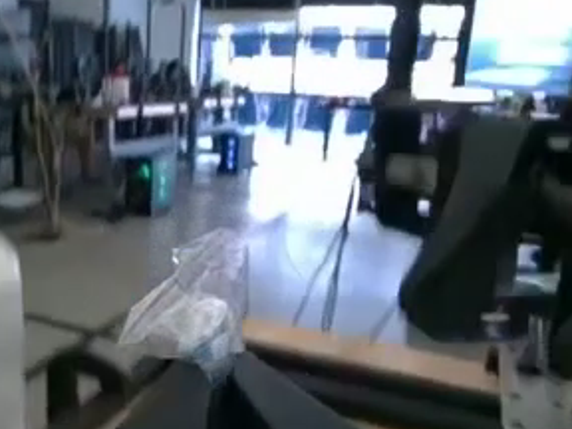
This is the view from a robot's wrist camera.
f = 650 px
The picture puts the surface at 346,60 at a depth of 5.15 meters.
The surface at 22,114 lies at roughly 4.50 meters from the camera.
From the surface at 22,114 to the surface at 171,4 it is 1.49 meters.
